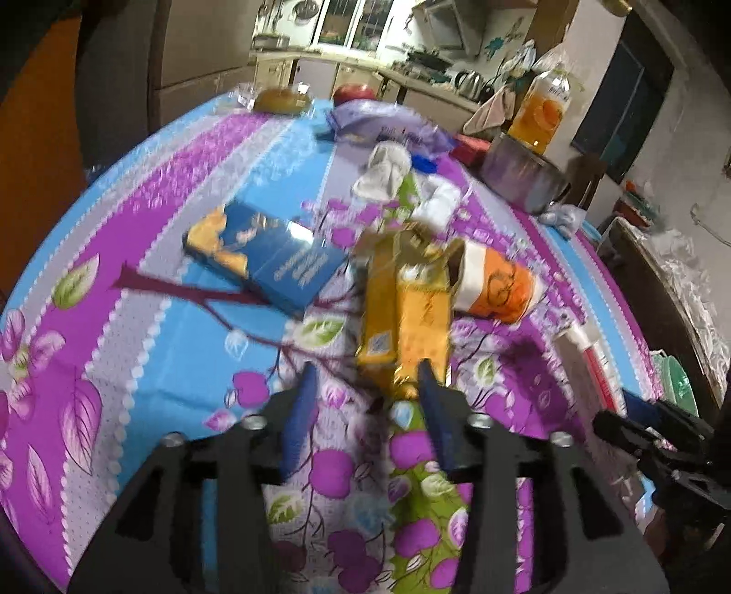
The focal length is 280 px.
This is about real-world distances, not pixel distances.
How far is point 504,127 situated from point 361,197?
137.2 centimetres

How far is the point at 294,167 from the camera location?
0.255 meters

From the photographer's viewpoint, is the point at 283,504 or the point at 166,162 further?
the point at 166,162

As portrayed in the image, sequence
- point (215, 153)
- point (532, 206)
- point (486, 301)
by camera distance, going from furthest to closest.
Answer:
point (532, 206) > point (215, 153) > point (486, 301)

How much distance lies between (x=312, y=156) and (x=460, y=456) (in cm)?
31.3

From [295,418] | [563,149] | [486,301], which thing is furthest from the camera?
[563,149]

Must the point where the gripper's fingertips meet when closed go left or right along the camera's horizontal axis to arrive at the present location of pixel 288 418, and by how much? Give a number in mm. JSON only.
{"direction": "left", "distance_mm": 23}

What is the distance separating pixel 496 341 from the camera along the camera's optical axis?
0.181 meters

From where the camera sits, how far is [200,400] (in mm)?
108

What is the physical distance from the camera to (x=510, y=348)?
181 mm

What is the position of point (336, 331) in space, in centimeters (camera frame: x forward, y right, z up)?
(15.3, -1.7, -1.6)

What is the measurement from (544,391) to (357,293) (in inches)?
5.92

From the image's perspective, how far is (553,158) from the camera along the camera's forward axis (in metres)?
1.180

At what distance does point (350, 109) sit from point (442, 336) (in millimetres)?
335

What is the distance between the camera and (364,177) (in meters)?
0.256

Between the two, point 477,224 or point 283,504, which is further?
point 477,224

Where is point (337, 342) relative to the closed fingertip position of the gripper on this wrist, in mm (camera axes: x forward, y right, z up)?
(18, -16, 13)

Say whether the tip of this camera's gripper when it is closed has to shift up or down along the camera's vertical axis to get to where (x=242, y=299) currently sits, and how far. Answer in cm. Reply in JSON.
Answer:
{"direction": "up", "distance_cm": 3.6}

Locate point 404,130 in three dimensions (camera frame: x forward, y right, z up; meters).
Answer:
(0.322, 0.048, 0.229)

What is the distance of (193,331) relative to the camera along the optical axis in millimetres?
127

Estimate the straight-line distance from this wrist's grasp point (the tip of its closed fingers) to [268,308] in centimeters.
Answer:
6.6

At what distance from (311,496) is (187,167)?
11.76 inches

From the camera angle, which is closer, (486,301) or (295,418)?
(295,418)

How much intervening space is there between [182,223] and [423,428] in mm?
211

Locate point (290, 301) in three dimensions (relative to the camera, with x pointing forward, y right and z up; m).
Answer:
(0.143, -0.041, 0.000)

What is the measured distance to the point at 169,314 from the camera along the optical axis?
12.7 cm

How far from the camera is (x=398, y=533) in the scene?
9.3 cm
